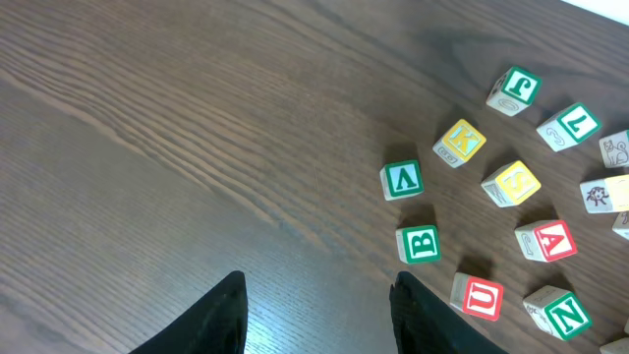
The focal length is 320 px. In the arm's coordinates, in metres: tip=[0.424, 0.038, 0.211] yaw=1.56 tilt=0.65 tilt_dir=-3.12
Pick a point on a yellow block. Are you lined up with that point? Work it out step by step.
Yellow block: at (518, 183)
Where the gripper would land if lowered straight down: (321, 255)
Offset right in the image ~ 0.174 m
Offset up in the image ~ 0.065 m
Image right, in the arm's axes = (cos(yaw), sin(yaw)) = (cos(1.56), sin(1.56)) = (0.011, 1.000)
Image up, in the arm's axes = (-sin(yaw), cos(yaw)) = (-1.000, 0.011)
Move = offset right * image right + offset up * image up = 0.174 * (0.011, 1.000) + 0.065 * (-1.000, 0.011) = (-0.063, 0.175) m
Goal = tip + move = (0.424, 0.038) + (-0.063, 0.175) = (0.361, 0.213) m
Distance to move = sqrt((-0.063)**2 + 0.175**2) = 0.186 m
Lined up (within 0.02 m)? 0.186 >= 0.02, so no
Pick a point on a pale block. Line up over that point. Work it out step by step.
Pale block: at (614, 143)
Where the gripper would land if lowered straight down: (321, 255)
Offset right in the image ~ 0.275 m
Offset up in the image ~ 0.105 m
Image right, in the arm's axes = (cos(yaw), sin(yaw)) = (cos(1.56), sin(1.56)) = (0.011, 1.000)
Image up, in the arm's axes = (-sin(yaw), cos(yaw)) = (-1.000, 0.011)
Move = offset right * image right + offset up * image up = 0.275 * (0.011, 1.000) + 0.105 * (-1.000, 0.011) = (-0.102, 0.276) m
Goal = tip + move = (0.424, 0.038) + (-0.102, 0.276) = (0.322, 0.314) m
Distance to move = sqrt((-0.102)**2 + 0.276**2) = 0.294 m
Lined up to begin with (within 0.02 m)? 0.294 >= 0.02, so no
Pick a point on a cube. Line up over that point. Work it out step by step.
Cube: at (462, 142)
Where the gripper would land if lowered straight down: (321, 255)
Offset right in the image ~ 0.128 m
Offset up in the image ~ 0.102 m
Image right, in the arm's axes = (cos(yaw), sin(yaw)) = (cos(1.56), sin(1.56)) = (0.011, 1.000)
Image up, in the arm's axes = (-sin(yaw), cos(yaw)) = (-1.000, 0.011)
Move = offset right * image right + offset up * image up = 0.128 * (0.011, 1.000) + 0.102 * (-1.000, 0.011) = (-0.101, 0.129) m
Goal = tip + move = (0.424, 0.038) + (-0.101, 0.129) = (0.323, 0.167) m
Distance to move = sqrt((-0.101)**2 + 0.129**2) = 0.164 m
Lined up to begin with (within 0.02 m)? 0.164 >= 0.02, so no
